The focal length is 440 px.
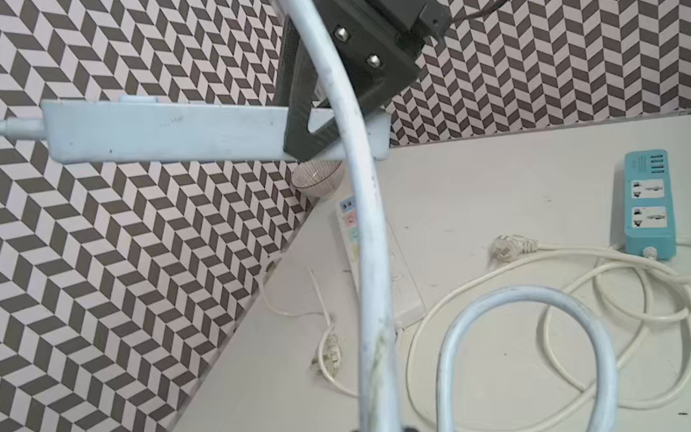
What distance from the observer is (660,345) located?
42.4 centimetres

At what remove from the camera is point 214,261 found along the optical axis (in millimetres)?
741

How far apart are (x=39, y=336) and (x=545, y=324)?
22.92 inches

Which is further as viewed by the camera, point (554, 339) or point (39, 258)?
point (39, 258)

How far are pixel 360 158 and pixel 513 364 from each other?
0.446 metres

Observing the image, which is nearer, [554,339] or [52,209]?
[554,339]

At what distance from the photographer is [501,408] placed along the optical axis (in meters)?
0.449

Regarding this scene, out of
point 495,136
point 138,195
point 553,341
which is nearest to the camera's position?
point 553,341

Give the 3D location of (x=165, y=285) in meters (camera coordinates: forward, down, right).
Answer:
(0.667, 0.097, -0.269)

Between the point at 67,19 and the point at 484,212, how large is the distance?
605 mm

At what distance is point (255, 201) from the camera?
813 millimetres

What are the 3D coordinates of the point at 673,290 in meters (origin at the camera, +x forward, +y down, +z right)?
(0.452, 0.070, 0.338)

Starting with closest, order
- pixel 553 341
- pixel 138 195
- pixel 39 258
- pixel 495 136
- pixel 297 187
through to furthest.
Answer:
pixel 553 341, pixel 39 258, pixel 138 195, pixel 495 136, pixel 297 187

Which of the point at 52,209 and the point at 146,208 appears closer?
the point at 52,209

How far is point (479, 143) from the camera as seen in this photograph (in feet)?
2.486

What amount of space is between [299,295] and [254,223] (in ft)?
0.602

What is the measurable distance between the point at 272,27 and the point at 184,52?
222 millimetres

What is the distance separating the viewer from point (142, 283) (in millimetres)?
639

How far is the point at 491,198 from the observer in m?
0.650

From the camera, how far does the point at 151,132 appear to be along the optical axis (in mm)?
208

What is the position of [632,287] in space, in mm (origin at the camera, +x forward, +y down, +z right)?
(472, 70, 309)

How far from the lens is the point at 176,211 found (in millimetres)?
681

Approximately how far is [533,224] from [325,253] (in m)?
0.323
